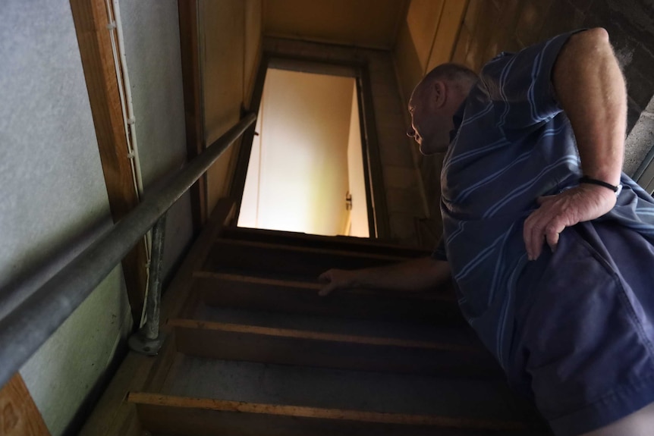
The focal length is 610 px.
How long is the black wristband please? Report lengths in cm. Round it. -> It measures roughly 6 cm.
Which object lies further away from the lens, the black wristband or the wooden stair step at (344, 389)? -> The more distant is the wooden stair step.
